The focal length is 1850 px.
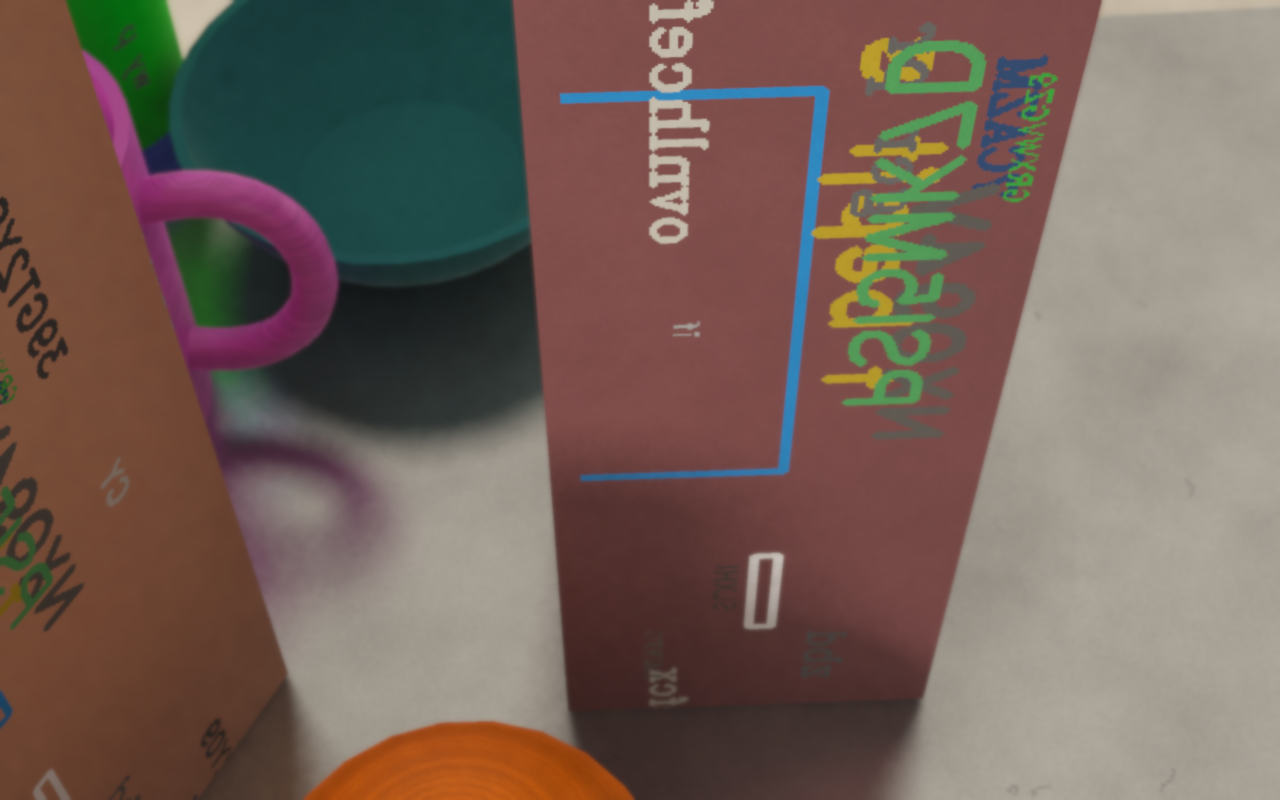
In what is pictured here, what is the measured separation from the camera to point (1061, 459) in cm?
43.8

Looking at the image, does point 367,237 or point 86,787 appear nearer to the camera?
point 86,787

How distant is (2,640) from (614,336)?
109mm

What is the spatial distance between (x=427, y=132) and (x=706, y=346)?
8.65 inches

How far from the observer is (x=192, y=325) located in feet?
1.419

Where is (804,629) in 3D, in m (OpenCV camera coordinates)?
(0.033, 0.046, 0.374)

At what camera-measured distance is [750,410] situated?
312 mm

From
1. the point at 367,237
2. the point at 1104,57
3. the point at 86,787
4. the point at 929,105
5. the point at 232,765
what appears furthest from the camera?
the point at 1104,57

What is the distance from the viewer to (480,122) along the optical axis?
49.9 centimetres

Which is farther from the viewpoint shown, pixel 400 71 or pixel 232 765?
pixel 400 71

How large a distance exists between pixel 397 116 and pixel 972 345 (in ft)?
0.797

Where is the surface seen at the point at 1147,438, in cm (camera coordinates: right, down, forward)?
(12.1, 0.9, 44.2)

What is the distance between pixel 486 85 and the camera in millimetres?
501

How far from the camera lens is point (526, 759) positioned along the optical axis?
1.058ft

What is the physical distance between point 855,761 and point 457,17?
230 mm

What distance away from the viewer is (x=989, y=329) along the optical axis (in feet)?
0.974

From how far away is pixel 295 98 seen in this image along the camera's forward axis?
49.3 cm

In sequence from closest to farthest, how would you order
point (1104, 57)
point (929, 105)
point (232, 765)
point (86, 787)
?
point (929, 105), point (86, 787), point (232, 765), point (1104, 57)

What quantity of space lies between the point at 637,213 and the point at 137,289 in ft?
0.270

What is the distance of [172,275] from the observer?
0.413 m

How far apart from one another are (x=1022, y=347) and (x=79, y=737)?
24.4cm

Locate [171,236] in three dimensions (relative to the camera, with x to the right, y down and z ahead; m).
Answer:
(-0.122, -0.042, 0.481)
